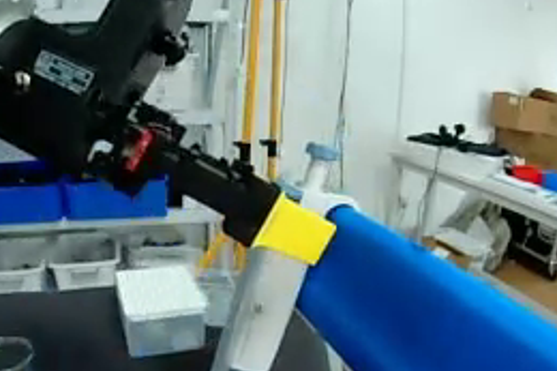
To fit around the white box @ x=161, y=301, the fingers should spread 10.4cm.
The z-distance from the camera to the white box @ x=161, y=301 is 56.7cm.
